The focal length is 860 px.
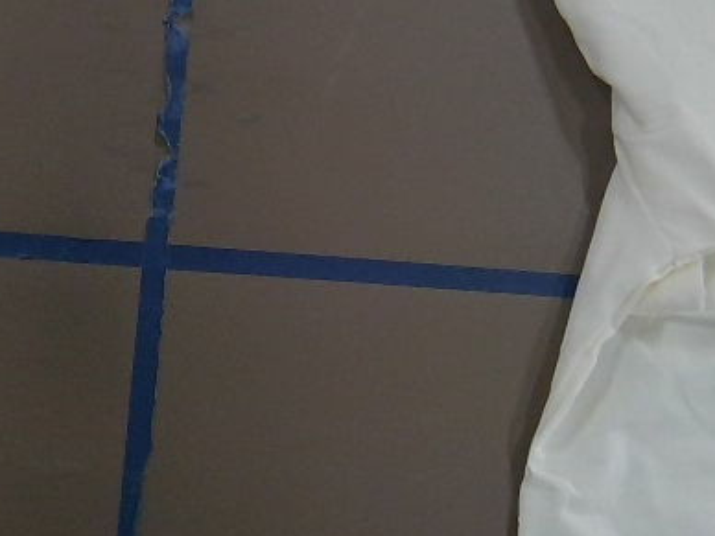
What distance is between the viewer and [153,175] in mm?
337

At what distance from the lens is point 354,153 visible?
35.3cm

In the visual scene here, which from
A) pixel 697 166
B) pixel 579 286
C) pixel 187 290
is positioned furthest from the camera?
pixel 697 166

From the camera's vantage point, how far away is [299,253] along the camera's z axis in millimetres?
340

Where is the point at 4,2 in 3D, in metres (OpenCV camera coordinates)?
(-0.142, -0.107, 0.342)

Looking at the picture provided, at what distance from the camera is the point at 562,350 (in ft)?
1.126

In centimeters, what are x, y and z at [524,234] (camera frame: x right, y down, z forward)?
(6.9, -1.4, 35.8)

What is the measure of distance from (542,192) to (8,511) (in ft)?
0.798

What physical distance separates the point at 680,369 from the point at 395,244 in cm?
12.7

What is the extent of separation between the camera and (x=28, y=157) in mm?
330

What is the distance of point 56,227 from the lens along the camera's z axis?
326 millimetres

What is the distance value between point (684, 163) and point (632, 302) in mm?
71

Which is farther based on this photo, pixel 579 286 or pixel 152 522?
pixel 579 286

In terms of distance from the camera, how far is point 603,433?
0.342 m

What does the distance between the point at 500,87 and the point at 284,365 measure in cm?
15.2

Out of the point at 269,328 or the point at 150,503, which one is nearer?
the point at 150,503

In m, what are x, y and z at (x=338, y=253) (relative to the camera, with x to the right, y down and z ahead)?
(-0.008, -0.006, 0.343)

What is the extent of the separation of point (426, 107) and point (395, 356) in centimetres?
10.6

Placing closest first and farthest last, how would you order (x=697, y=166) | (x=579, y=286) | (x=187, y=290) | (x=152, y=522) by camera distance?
(x=152, y=522) → (x=187, y=290) → (x=579, y=286) → (x=697, y=166)

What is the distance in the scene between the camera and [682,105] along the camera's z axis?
1.256 ft

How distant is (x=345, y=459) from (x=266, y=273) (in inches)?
3.08

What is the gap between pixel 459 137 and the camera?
363 millimetres

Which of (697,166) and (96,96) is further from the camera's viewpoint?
(697,166)
